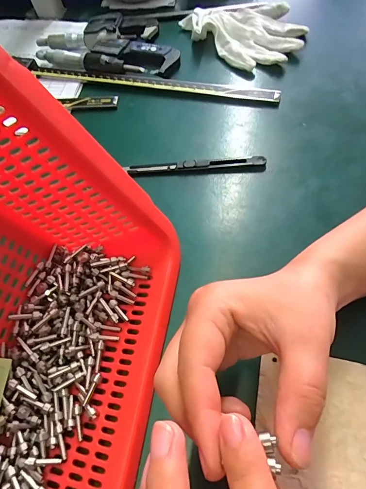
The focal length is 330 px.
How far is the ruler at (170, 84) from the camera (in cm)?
39.9
